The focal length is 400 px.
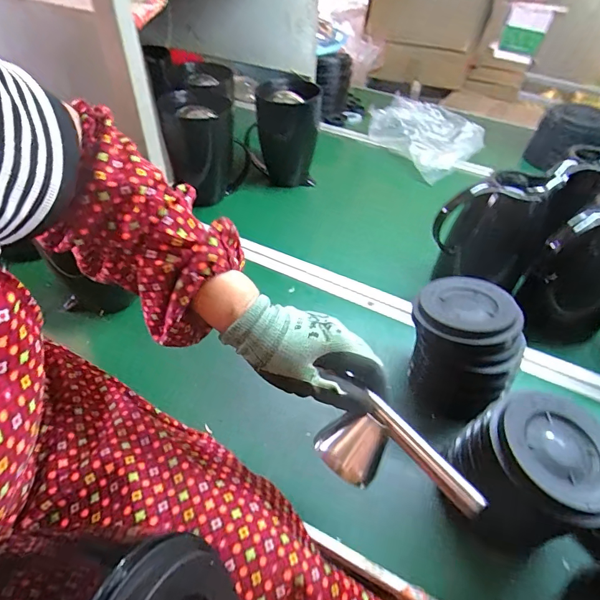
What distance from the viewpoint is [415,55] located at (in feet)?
5.24

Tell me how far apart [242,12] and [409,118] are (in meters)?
0.58

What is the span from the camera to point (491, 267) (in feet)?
2.17

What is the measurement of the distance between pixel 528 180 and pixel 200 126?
1.737 feet

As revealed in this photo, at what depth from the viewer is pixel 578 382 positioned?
0.57m

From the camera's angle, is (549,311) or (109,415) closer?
(109,415)

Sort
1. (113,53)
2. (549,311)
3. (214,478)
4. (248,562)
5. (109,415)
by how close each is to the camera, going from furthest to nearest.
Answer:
(549,311)
(113,53)
(109,415)
(214,478)
(248,562)

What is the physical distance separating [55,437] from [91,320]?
11.15 inches

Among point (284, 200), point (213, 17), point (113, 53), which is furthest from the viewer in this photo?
point (213, 17)

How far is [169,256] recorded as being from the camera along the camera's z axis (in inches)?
13.14

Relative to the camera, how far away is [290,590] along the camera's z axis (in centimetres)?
30.4

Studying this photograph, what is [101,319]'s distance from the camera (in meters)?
0.60

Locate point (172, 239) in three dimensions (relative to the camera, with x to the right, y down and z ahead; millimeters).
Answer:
(-103, -49, 328)

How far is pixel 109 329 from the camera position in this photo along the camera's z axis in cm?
59.5

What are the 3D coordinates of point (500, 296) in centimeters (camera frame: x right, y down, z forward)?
(24.3, -0.4, 49.0)

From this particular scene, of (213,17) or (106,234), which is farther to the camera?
(213,17)

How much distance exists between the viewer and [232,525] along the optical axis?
30.7 cm

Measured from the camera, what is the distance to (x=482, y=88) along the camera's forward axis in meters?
1.62

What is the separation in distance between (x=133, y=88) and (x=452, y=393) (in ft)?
2.04

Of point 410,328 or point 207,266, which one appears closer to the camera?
point 207,266

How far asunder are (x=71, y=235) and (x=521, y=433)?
43.2 centimetres

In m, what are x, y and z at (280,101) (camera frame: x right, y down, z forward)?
(-0.038, -0.382, 0.780)

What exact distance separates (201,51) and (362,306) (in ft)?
2.79
